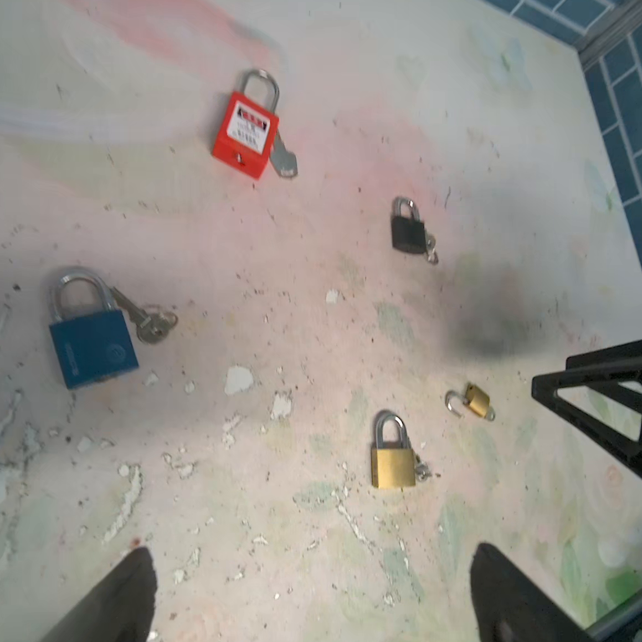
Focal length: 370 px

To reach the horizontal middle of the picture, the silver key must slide right.
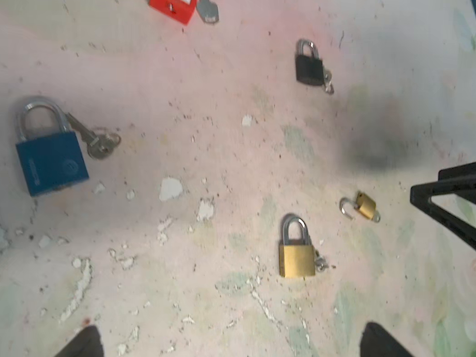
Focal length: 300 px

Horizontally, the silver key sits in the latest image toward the left.
